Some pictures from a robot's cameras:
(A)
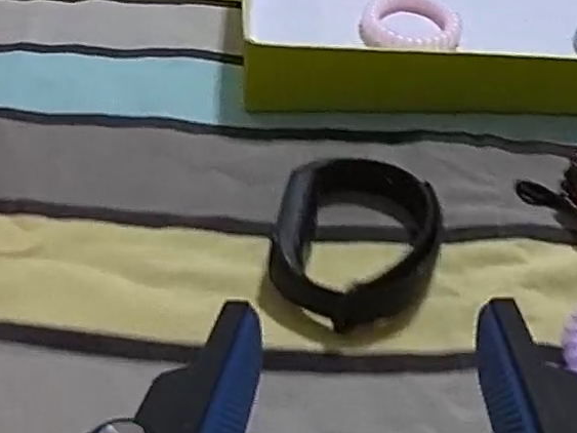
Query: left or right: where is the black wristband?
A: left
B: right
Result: B
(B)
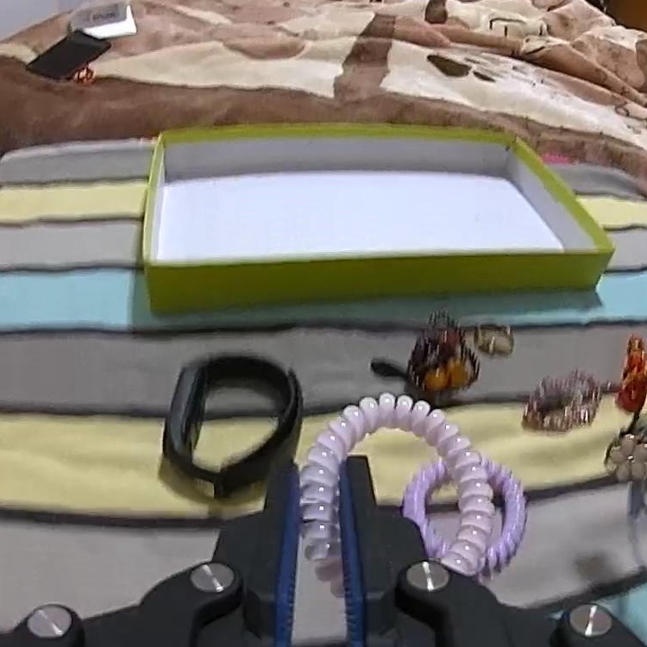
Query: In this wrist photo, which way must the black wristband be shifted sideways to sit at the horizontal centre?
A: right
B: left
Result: A
